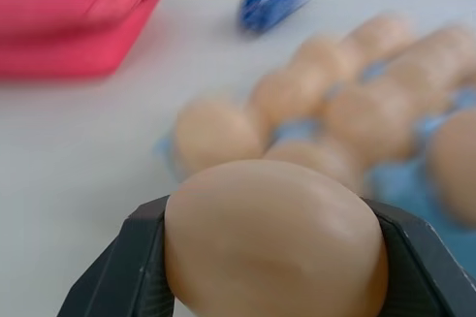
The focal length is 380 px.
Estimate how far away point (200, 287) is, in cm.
7.4
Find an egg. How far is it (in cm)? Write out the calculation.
Pixel: (274, 251)
Opposite edges: (165, 254), (385, 254)
Size in pixels = 385 - 165 = 220 px
Physical size ~ 4.4 cm
Distance = focal length * physical size / size in pixels = 380 * 4.4 / 220 = 7.6 cm
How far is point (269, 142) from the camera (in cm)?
17.0
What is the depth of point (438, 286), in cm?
6.1
